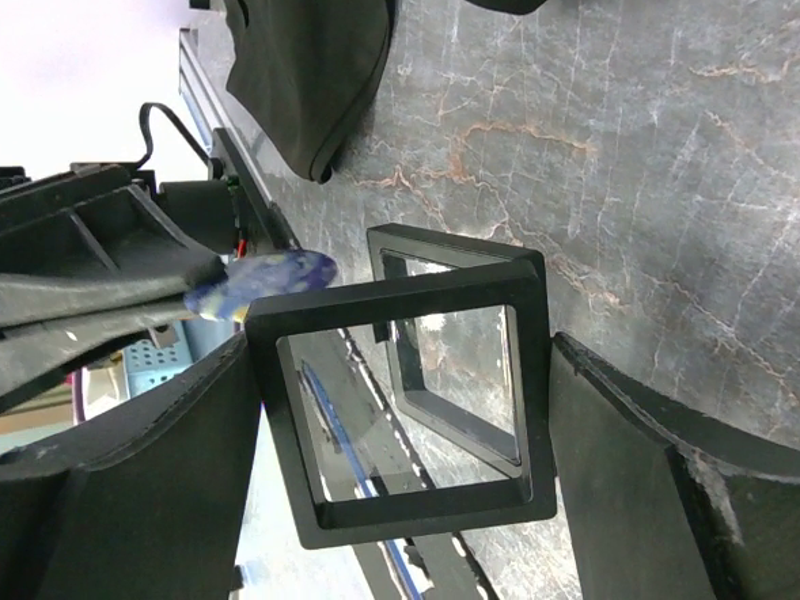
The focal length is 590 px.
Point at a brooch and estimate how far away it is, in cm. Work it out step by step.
Location: (262, 278)
Opposite edges: (189, 309), (325, 254)
Size in pixels = √((325 − 189)² + (309 − 254)²) = 147 px
True size ≈ 4.1 cm
Depth = focal length × true size / size in pixels = 590 × 4.1 / 147 = 16.5 cm
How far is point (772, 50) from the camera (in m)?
0.12
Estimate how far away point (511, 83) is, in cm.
19.4
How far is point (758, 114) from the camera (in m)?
0.13
